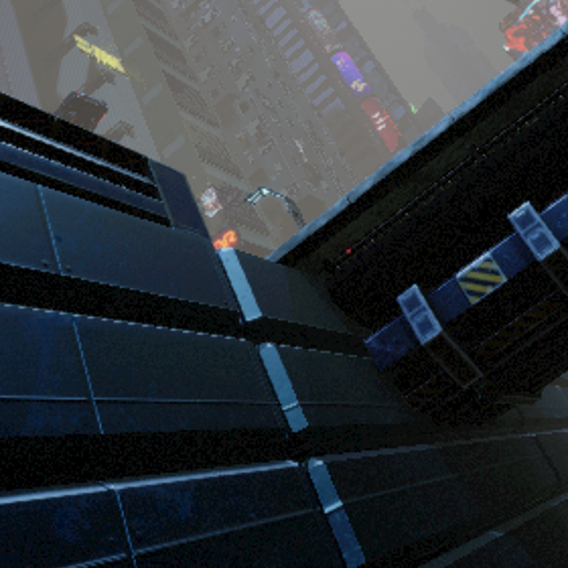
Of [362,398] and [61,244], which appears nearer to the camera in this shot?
[61,244]

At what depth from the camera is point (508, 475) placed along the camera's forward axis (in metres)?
7.63

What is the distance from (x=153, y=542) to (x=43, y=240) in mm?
1723

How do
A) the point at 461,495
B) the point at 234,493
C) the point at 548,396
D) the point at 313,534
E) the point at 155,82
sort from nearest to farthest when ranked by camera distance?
the point at 234,493 → the point at 313,534 → the point at 461,495 → the point at 548,396 → the point at 155,82

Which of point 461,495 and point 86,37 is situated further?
point 86,37

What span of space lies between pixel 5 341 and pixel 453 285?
13.0ft

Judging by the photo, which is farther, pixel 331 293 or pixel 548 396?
pixel 548 396

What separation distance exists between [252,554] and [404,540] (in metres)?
1.69

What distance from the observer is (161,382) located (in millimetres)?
4044

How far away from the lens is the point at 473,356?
615 centimetres

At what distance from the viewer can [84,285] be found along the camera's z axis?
406 centimetres

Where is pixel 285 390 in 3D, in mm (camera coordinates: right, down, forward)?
(55, 751, 5089)

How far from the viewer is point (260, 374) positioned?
4.88 meters

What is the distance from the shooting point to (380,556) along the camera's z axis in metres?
4.71

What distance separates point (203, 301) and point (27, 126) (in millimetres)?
2156

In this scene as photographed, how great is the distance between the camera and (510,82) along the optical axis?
5.54 meters

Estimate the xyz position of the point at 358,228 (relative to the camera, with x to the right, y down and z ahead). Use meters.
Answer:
(0.80, -0.60, 6.78)

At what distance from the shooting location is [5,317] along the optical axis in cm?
347

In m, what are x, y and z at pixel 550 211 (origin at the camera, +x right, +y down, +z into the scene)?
(2.47, -0.65, 5.64)

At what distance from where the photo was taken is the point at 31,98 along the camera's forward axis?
57.4 m

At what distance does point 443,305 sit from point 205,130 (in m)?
50.8

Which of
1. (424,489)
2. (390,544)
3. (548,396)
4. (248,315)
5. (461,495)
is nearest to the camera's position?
(390,544)

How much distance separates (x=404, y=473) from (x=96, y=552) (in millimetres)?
3147
